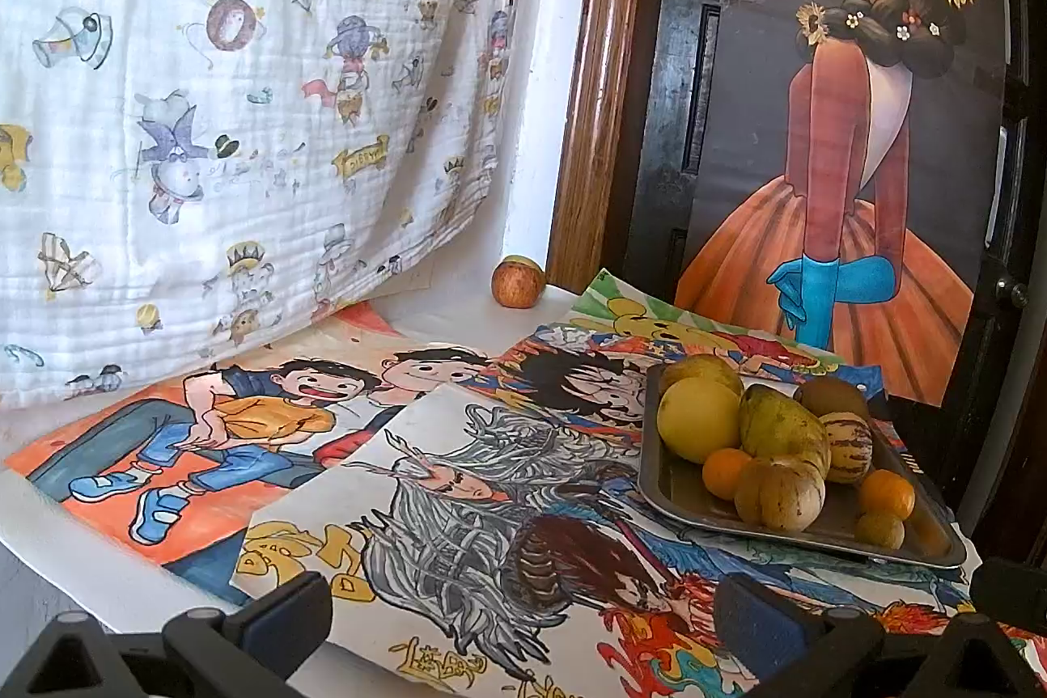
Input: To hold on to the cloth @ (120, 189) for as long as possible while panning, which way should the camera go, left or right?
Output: Left
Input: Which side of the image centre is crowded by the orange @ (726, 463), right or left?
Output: Right
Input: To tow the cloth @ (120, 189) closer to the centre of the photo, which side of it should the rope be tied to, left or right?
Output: Right
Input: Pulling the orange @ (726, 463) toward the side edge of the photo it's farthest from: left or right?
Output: Left
